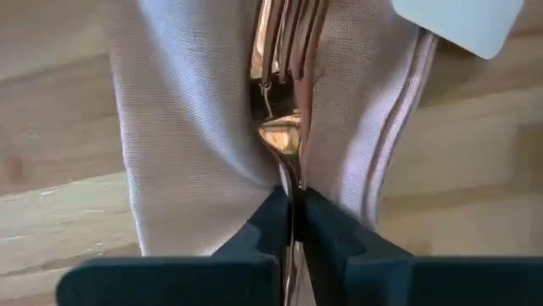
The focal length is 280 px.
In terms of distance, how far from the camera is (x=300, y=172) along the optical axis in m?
0.101

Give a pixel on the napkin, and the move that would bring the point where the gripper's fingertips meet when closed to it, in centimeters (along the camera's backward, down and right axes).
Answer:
[187,127], offset (0.9, -2.8, -4.1)

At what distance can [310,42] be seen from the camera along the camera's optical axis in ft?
0.286

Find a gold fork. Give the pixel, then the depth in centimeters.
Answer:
(287, 76), 9.2 centimeters

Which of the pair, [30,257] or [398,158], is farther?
[30,257]

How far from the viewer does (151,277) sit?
0.034 m

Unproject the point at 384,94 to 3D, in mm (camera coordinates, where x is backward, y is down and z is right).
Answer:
(-91, -20, 37)

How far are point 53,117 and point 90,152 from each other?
0.056ft

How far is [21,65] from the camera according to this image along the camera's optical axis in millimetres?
93

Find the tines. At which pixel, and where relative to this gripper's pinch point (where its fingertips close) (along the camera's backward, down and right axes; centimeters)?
(288,33), offset (2.3, -5.6, -0.6)

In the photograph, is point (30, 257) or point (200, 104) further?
point (30, 257)

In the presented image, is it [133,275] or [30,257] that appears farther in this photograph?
[30,257]

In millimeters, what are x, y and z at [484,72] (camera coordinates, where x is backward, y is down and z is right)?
(-87, -26, 68)

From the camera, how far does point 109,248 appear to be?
0.124 metres

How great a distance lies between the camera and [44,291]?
0.137 meters

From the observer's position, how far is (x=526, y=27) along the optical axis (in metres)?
0.082

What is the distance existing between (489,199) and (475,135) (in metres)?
0.029

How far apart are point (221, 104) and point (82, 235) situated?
90 mm

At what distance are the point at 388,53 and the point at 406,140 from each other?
1.22 inches

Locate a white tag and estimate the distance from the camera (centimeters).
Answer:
[459,21], 8.0 centimeters

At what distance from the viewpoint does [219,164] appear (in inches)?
4.09
